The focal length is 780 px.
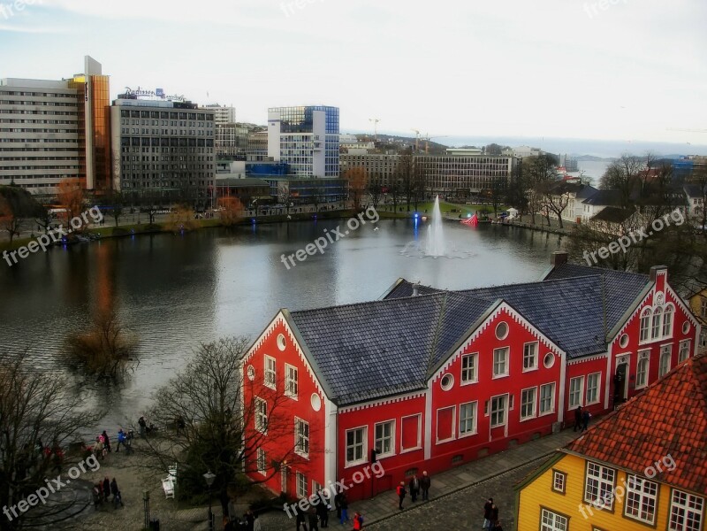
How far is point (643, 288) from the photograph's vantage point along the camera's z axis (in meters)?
41.7

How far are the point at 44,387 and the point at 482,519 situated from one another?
74.5 ft

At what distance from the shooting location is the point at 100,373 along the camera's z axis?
173 ft

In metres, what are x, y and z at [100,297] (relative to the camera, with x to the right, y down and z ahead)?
(-25.08, 3.20, 77.12)

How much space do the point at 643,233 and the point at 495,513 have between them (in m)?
56.8

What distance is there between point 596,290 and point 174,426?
2359cm

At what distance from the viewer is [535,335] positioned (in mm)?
36719

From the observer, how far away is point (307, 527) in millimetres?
29109

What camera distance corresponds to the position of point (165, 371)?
175 ft

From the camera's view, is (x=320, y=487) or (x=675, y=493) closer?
(x=675, y=493)

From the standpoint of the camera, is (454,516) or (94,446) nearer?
(454,516)

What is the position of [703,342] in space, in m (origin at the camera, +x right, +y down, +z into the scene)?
(21.46, 4.69, 47.81)

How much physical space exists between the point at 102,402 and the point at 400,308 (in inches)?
887

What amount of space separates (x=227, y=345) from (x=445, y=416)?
20.4 metres

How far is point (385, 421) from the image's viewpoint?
32031mm

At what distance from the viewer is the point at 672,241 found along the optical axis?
68.1 meters

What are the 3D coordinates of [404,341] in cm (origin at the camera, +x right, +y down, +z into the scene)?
(224, 333, 3434)

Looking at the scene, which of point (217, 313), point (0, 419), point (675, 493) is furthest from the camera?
point (217, 313)

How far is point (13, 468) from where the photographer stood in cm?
2789

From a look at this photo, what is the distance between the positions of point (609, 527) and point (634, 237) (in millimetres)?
50373

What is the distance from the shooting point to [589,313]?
135 ft

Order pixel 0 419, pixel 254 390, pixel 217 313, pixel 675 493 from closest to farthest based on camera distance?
pixel 675 493 < pixel 0 419 < pixel 254 390 < pixel 217 313

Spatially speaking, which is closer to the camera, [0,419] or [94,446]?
[0,419]
